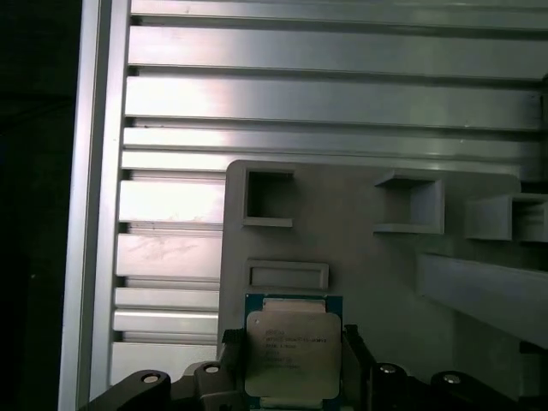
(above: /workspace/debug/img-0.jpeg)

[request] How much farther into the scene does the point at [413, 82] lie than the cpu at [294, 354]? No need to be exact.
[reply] 11cm
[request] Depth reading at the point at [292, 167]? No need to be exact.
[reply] 25cm
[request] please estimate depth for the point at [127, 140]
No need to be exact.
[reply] 26cm
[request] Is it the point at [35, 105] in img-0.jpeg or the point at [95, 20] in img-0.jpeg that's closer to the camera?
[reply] The point at [95, 20] in img-0.jpeg
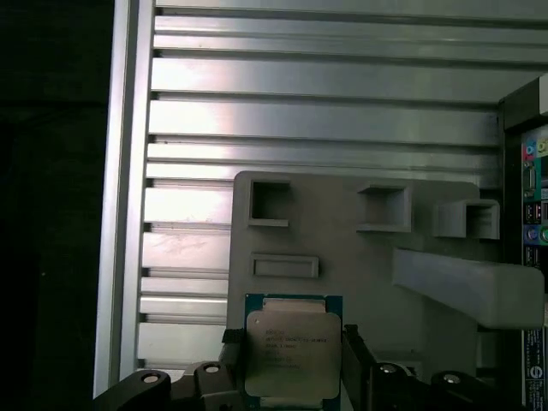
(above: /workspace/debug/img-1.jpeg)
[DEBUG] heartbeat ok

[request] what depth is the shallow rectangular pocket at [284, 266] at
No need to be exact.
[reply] 28cm
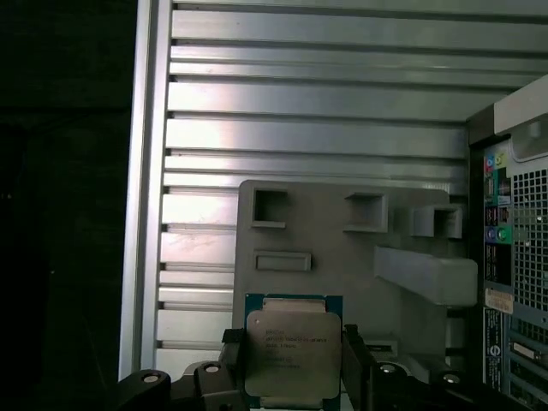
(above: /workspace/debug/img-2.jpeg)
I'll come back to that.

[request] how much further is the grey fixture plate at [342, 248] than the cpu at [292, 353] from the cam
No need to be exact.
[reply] 20cm
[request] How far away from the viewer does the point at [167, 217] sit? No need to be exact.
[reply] 35cm
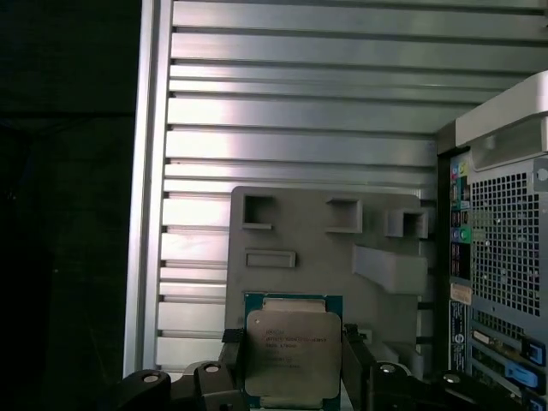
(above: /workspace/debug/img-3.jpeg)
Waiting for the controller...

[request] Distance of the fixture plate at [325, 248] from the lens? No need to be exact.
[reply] 39cm
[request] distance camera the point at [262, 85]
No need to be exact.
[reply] 40cm
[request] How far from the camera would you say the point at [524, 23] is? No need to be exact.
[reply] 41cm
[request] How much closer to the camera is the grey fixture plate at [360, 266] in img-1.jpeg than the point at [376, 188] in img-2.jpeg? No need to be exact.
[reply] 6cm
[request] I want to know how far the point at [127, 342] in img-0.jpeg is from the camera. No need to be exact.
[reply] 25cm
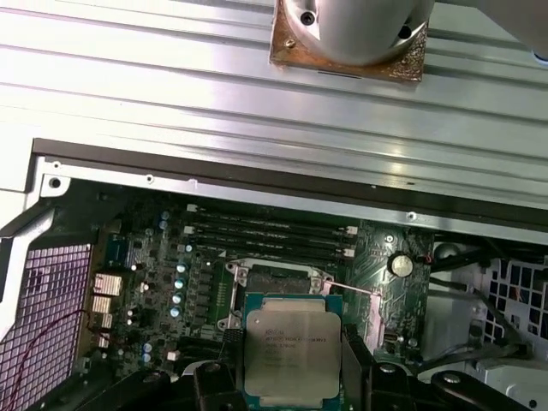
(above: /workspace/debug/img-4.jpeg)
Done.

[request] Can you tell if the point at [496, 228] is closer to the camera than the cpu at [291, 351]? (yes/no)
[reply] No
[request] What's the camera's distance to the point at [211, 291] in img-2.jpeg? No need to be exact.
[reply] 35cm
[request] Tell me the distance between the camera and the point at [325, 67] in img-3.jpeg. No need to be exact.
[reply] 41cm
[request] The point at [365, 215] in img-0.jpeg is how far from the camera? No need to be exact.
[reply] 25cm
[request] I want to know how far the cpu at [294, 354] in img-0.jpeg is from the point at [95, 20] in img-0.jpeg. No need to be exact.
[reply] 28cm
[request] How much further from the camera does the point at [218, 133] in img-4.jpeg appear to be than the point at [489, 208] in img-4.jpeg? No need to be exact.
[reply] 18cm
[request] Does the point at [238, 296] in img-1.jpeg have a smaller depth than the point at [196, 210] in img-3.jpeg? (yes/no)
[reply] Yes
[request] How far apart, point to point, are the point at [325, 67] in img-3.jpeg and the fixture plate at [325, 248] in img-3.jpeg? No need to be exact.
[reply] 22cm
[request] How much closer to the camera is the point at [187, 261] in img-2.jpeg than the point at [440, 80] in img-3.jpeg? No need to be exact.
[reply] 5cm
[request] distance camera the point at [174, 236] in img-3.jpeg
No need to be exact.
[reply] 39cm
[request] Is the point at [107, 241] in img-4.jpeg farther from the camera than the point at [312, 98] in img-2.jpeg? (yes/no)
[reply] No
